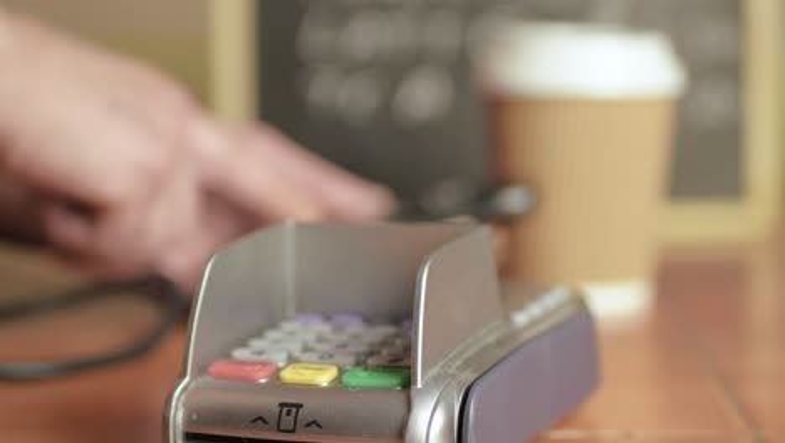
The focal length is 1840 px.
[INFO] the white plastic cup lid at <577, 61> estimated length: 8.2 cm
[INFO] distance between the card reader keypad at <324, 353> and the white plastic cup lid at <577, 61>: 23.7 cm
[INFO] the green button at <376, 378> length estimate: 1.9 cm
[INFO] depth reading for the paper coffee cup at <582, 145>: 73.4 cm
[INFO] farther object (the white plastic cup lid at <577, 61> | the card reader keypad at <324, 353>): the white plastic cup lid
